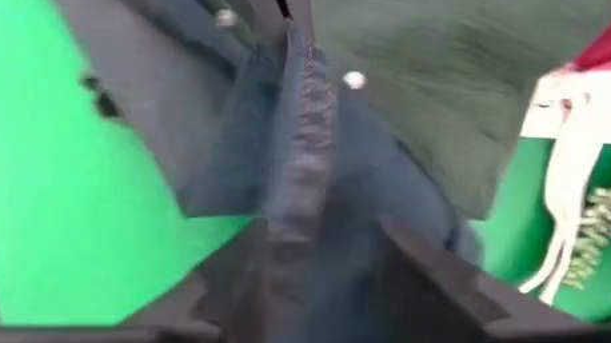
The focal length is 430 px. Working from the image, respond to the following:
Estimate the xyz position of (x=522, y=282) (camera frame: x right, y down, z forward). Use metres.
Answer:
(0.185, 0.095, 0.379)

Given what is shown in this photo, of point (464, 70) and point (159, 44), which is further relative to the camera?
point (464, 70)

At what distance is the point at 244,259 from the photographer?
0.250 feet

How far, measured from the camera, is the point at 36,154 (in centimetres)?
36.3

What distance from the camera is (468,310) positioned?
0.07 m

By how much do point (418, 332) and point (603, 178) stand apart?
14.95 inches

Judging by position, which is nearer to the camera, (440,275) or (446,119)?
(440,275)

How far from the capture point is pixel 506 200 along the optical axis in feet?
1.25

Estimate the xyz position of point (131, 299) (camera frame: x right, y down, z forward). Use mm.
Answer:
(-149, 109, 361)

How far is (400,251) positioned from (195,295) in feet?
0.15

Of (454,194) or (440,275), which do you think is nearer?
(440,275)

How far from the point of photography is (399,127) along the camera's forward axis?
288 mm

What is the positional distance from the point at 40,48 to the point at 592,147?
0.48 meters

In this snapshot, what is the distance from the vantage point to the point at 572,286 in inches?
14.86

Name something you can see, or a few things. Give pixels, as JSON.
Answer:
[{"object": "jeans", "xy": [303, 158]}]

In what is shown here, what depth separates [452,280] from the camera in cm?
7.3

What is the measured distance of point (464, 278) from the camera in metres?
0.07

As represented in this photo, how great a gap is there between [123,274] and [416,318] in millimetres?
335
